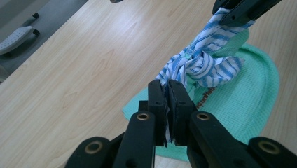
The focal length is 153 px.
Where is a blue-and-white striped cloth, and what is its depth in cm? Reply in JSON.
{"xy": [206, 63], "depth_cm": 13.0}
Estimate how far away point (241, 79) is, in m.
0.19
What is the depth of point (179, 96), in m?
0.08
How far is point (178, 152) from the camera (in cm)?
16.8
